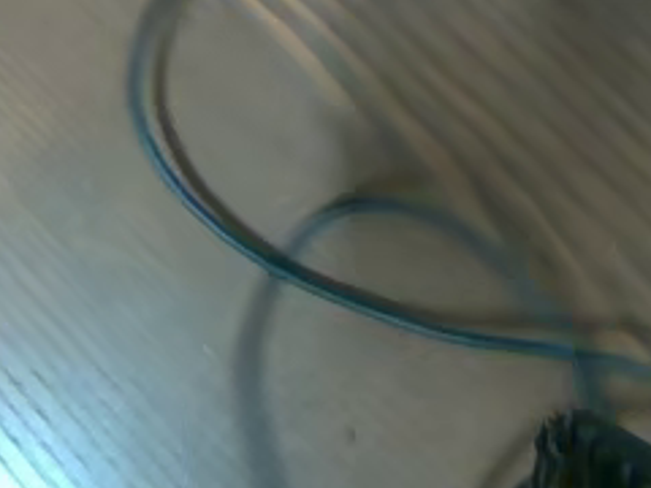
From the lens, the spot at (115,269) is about 31.0 centimetres away.
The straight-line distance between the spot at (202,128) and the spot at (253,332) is 7.5 centimetres.
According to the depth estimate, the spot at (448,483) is 31.7 centimetres from the camera.
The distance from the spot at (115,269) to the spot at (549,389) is 15.6 centimetres.
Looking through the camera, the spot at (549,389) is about 32.4 centimetres away.
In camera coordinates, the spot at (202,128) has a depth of 31.8 centimetres.
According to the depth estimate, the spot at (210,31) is 32.2 centimetres from the camera.
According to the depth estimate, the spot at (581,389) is 32.5 centimetres from the camera.
